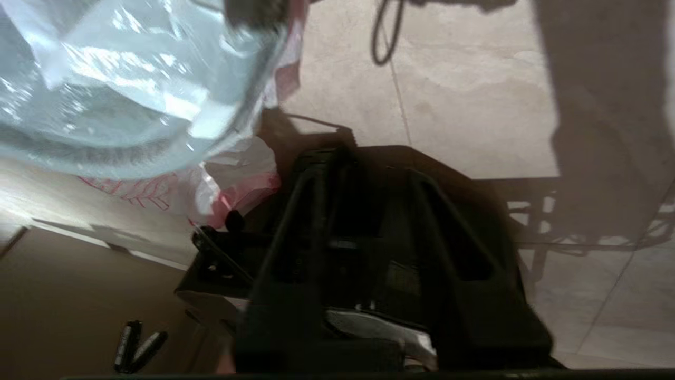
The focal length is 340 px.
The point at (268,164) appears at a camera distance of 17.5in.
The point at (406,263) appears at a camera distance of 13.2in.
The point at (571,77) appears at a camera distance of 13.6in.
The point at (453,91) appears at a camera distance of 15.4in.
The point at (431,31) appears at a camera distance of 13.6in.
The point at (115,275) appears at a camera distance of 39.0in.
